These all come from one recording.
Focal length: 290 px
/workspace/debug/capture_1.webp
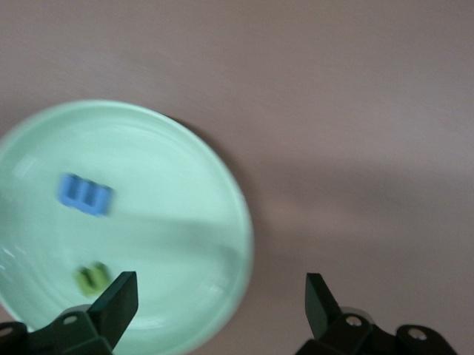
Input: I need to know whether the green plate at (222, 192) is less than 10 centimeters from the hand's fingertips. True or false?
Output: true
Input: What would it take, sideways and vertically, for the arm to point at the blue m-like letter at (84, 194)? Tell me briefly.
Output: 10.6 centimeters left and 4.8 centimeters up, roughly.
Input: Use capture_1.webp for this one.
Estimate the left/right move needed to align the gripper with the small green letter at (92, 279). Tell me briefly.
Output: Probably 10.8 centimeters left.
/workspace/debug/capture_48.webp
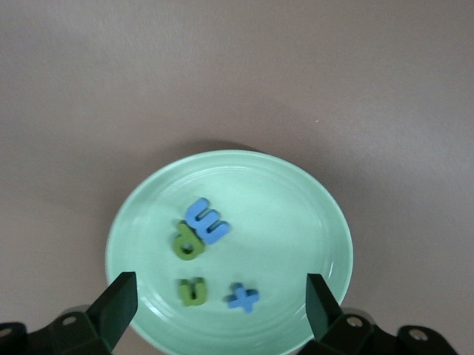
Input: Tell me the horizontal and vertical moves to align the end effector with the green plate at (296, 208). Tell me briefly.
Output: Translate 5.9 centimeters right and 3.2 centimeters up.
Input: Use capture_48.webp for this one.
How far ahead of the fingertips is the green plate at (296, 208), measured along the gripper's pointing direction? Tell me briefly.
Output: About 8.3 centimeters.
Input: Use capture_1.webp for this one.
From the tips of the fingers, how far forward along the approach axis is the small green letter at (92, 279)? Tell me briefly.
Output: The small green letter at (92, 279) is 6.4 centimeters ahead.
